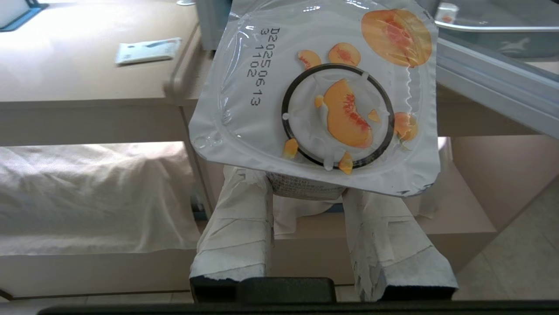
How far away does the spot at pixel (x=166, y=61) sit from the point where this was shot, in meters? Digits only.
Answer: 0.54
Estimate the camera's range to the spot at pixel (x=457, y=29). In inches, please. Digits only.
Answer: 21
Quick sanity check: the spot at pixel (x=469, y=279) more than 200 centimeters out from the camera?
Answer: no
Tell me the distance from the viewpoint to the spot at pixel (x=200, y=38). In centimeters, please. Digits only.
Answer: 57
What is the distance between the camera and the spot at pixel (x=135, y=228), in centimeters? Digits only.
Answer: 80
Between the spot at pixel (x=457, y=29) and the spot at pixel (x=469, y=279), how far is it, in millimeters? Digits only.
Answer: 1027
